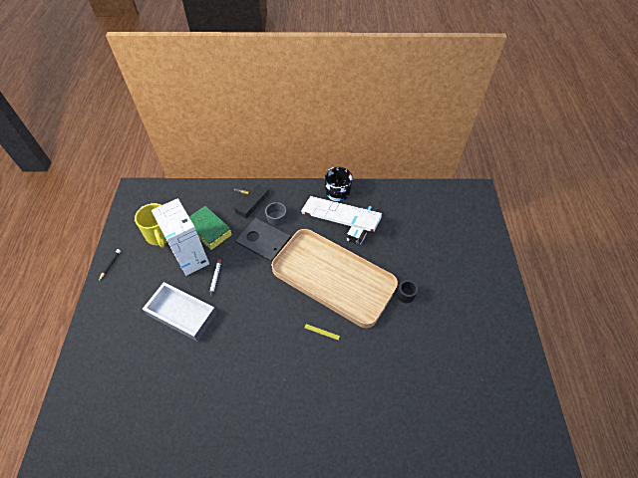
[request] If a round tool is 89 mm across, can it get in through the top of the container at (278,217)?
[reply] No
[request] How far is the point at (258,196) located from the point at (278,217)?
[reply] 106 mm
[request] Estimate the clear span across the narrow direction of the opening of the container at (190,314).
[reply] 68 mm
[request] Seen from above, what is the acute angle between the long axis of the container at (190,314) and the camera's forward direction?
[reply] 64 degrees
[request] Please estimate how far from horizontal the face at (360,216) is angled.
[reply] 12 degrees
